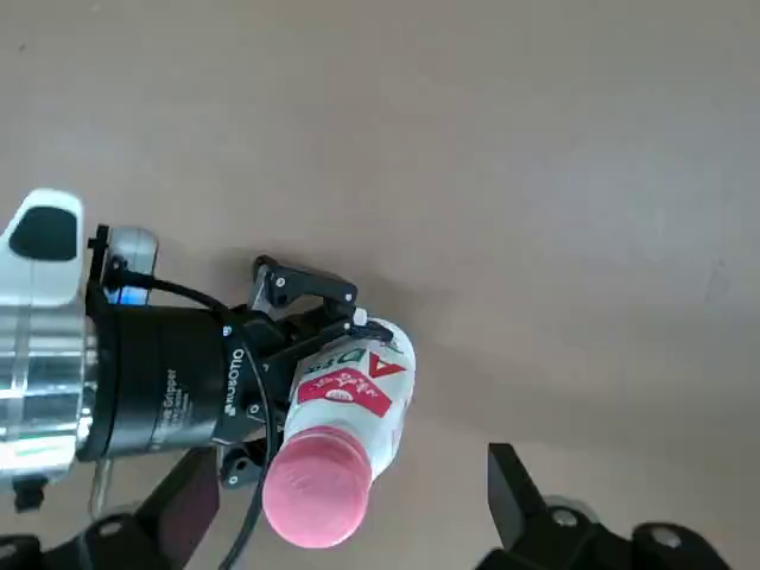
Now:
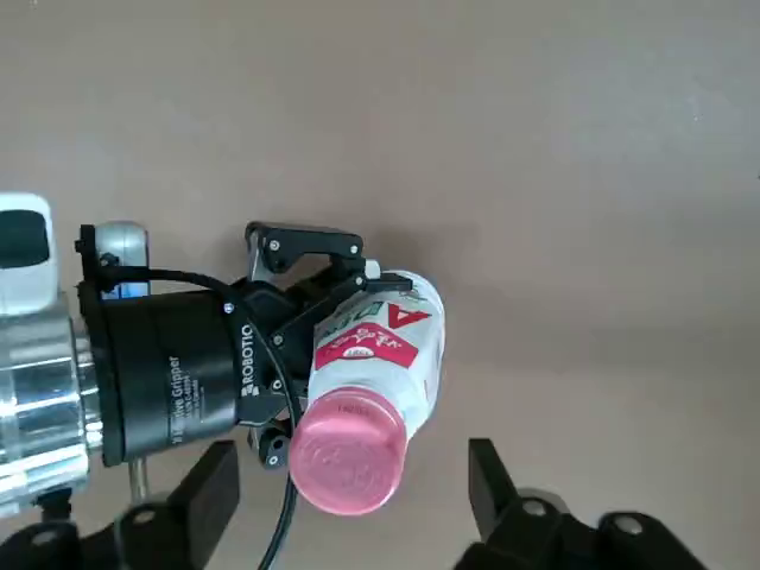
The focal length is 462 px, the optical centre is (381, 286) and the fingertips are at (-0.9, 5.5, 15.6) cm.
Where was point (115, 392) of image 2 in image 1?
[113, 393]
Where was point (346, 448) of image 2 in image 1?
[317, 483]
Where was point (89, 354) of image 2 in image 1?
[95, 352]
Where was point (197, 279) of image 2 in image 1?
[201, 298]
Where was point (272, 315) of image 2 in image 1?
[263, 343]
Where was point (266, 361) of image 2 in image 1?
[248, 385]
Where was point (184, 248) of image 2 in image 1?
[185, 258]
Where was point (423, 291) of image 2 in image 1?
[401, 344]
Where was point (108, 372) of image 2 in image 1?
[111, 372]
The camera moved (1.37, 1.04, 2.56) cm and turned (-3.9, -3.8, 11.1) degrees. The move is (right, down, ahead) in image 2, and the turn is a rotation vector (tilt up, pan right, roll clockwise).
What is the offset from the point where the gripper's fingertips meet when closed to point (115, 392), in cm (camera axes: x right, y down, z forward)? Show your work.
In image 1: (113, 393)
Lens distortion: small
Corrected for the turn = (113, 393) rotated by (3.9, 3.8, -11.1) degrees = (177, 402)
Shift in x = 177 - 115 = 62 px
Pixels from centre = 177 - 381 = -204 px
Depth = (focal length * move right - pixels from centre * move ahead) / shift = (462 * 1.37 - (-204) * 2.56) / 62 = (632.94 - (-522.24)) / 62 = 1155.18 / 62 = 18.6 cm
Right of the camera = (x - centre x) * depth / focal length = (115 - 381) * 18.6 / 462 = -10.7 cm
Down from the camera = (y - centre y) * depth / focal length = (392 - 286) * 18.6 / 462 = 4.3 cm
From the fingertips = (right, down, depth) - fingertips = (-10.7, 4.3, 18.6) - (-0.9, 5.5, 15.6) = (-9.8, -1.2, 3.0) cm
Between the fingers? no
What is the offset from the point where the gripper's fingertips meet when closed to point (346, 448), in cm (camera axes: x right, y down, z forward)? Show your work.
In image 1: (317, 483)
Lens distortion: small
Corrected for the turn = (317, 483) rotated by (3.9, 3.8, -11.1) degrees = (384, 452)
Shift in x = 384 - 346 = 38 px
Pixels from centre = 384 - 381 = 3 px
Depth = (focal length * move right - pixels from centre * move ahead) / shift = (462 * 1.37 - 3 * 2.56) / 38 = (632.94 - 7.68) / 38 = 625.26 / 38 = 16.5 cm
Right of the camera = (x - centre x) * depth / focal length = (346 - 381) * 16.5 / 462 = -1.2 cm
Down from the camera = (y - centre y) * depth / focal length = (448 - 286) * 16.5 / 462 = 5.8 cm
From the fingertips = (right, down, depth) - fingertips = (-1.2, 5.8, 16.5) - (-0.9, 5.5, 15.6) = (-0.3, 0.3, 0.9) cm
Between the fingers? maybe
